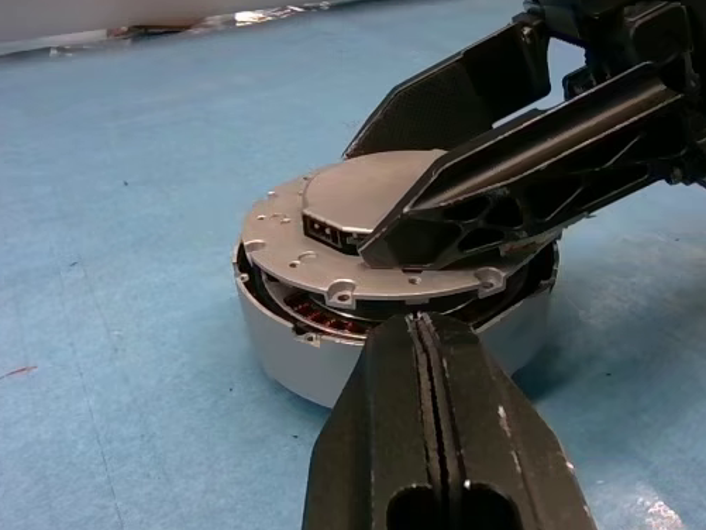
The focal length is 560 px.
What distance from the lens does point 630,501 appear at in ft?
0.41

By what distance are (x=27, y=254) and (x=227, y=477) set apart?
15.0 cm

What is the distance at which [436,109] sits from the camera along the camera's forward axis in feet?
0.55

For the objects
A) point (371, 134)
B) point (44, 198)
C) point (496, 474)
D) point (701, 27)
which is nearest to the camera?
point (496, 474)

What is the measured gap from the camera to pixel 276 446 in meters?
0.14

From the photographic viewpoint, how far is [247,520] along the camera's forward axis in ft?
0.42

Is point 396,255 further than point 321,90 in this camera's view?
No

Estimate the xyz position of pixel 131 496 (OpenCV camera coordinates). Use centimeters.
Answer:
(-5.3, 5.6, 13.4)

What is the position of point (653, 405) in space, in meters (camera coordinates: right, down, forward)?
(0.081, 0.038, 0.147)

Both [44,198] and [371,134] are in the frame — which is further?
[44,198]

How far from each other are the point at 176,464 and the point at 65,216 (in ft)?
0.53

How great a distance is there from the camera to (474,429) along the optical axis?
6.6 cm

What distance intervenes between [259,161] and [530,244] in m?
0.20

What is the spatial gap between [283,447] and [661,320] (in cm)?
12.6

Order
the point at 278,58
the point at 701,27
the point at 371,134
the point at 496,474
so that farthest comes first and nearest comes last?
the point at 278,58
the point at 371,134
the point at 701,27
the point at 496,474

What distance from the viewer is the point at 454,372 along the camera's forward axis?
76mm

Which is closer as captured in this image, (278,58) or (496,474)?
(496,474)

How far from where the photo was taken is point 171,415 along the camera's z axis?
15.6cm

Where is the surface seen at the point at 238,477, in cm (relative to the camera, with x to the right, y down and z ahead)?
(-2.8, 5.2, 13.7)

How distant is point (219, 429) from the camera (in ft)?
0.49

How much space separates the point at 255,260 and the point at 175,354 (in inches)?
2.17

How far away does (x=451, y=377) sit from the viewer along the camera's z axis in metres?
0.07

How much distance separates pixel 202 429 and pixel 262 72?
13.21 inches
